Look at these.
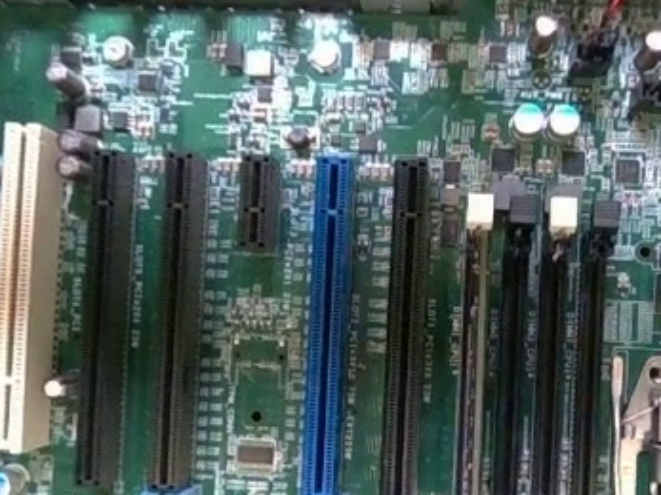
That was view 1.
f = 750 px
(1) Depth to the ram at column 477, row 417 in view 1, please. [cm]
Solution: 19.3
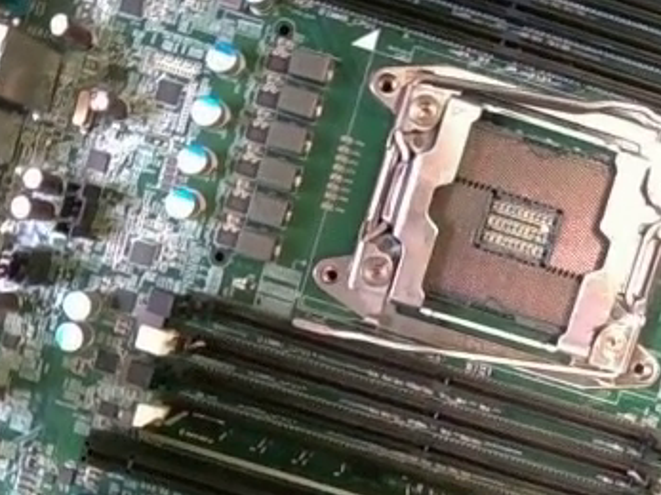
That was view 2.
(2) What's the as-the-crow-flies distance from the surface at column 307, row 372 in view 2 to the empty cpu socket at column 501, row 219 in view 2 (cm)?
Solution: 7.0
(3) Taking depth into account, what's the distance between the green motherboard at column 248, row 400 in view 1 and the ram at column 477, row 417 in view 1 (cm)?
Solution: 6.2
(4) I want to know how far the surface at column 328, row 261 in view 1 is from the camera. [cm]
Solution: 19.7
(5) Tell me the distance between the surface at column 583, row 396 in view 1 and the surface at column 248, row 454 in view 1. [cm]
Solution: 9.1
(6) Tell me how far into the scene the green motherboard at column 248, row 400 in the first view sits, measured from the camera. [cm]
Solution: 20.5
